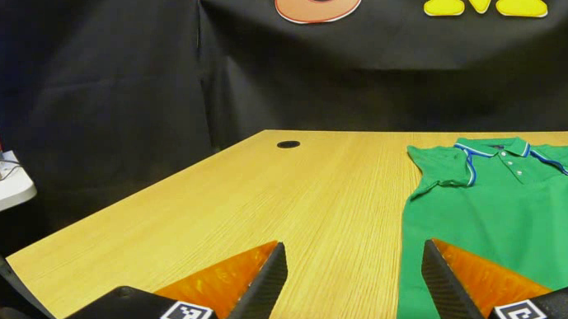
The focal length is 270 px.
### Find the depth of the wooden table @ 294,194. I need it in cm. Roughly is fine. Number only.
40

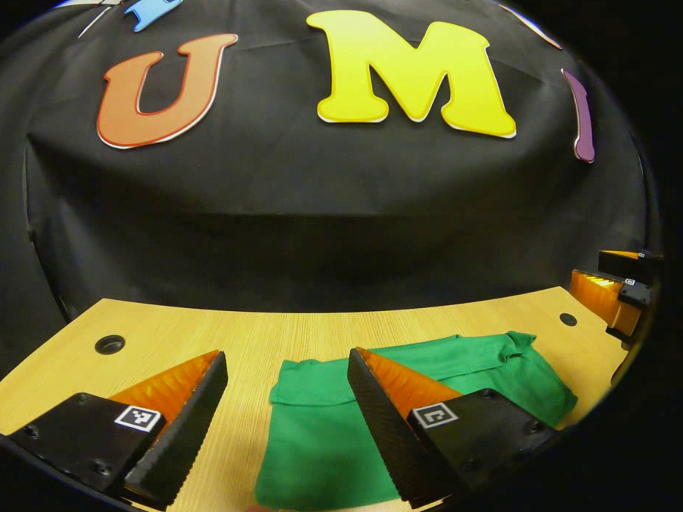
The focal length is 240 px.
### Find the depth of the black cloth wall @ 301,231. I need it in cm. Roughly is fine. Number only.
38

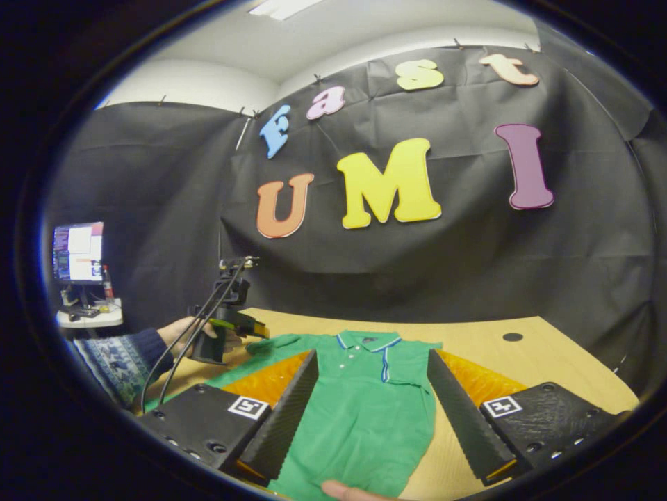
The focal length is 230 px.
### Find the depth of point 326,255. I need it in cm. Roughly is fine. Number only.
80

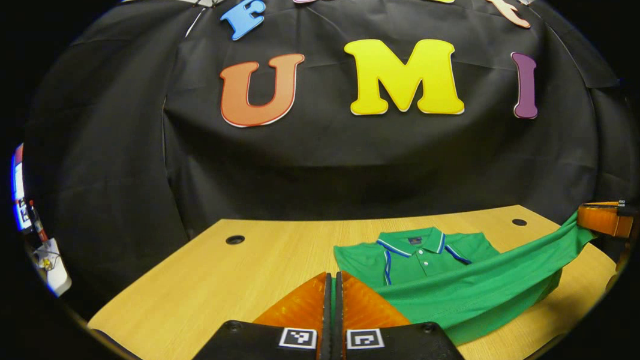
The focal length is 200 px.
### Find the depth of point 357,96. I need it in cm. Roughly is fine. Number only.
52

